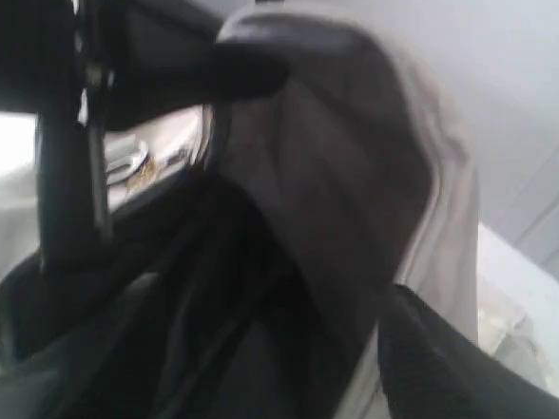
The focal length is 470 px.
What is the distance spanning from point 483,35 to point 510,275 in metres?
0.323

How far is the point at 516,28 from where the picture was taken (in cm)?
56.3

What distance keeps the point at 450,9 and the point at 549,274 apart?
0.372 metres

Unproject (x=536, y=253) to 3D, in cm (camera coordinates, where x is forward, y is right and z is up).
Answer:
(51.5, 27.8, -4.7)

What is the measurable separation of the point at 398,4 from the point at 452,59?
0.419 feet

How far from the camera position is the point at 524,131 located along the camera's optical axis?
0.595 metres

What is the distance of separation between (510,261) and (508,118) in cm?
22.8

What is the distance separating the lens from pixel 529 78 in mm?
571

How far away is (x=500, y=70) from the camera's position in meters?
0.599

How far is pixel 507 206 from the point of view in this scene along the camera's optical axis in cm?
58.5

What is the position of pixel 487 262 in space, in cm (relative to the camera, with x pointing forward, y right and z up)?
(46.8, 20.4, -5.2)

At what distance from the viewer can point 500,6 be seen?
57.0 cm

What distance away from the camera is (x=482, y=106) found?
0.636 meters

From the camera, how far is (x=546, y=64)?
1.800 feet

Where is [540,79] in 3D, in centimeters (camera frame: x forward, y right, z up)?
(55.9, 31.1, 15.5)

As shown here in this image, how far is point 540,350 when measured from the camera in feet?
1.352
